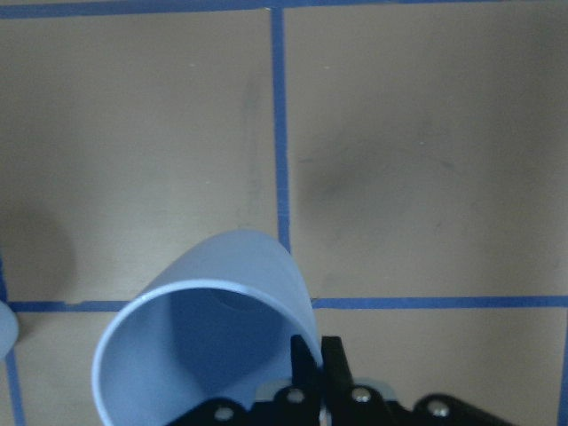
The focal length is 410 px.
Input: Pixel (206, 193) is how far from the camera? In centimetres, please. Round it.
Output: 33 centimetres
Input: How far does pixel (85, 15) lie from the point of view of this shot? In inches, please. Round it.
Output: 12 inches
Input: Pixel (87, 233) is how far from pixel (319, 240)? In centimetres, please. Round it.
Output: 19 centimetres
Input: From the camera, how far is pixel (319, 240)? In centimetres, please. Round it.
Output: 33 centimetres
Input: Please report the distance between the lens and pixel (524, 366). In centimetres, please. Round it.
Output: 34 centimetres
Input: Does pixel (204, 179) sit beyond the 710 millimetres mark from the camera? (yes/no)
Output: No
